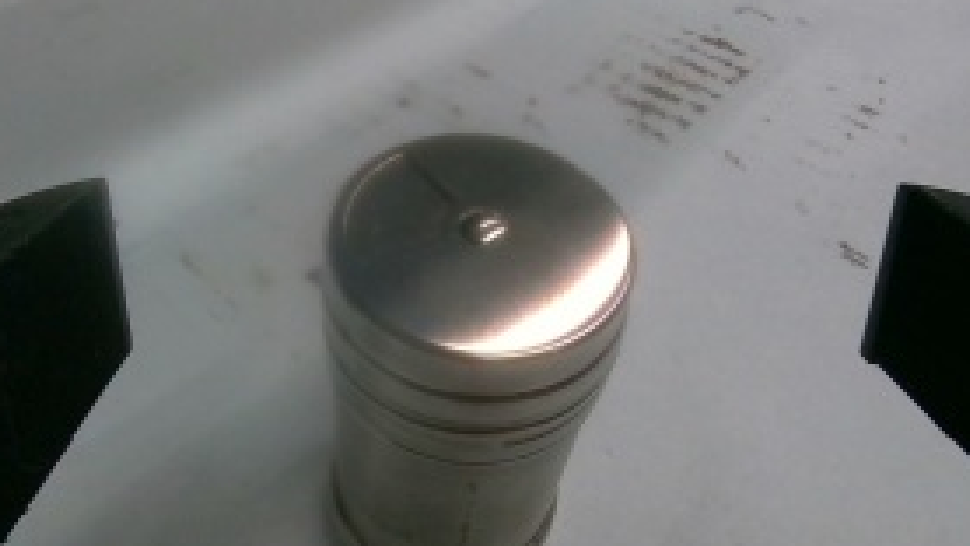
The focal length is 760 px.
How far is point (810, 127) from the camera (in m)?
0.25
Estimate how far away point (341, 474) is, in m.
0.13
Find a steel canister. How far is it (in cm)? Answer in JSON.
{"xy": [481, 243], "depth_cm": 9.6}
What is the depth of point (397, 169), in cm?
10.5
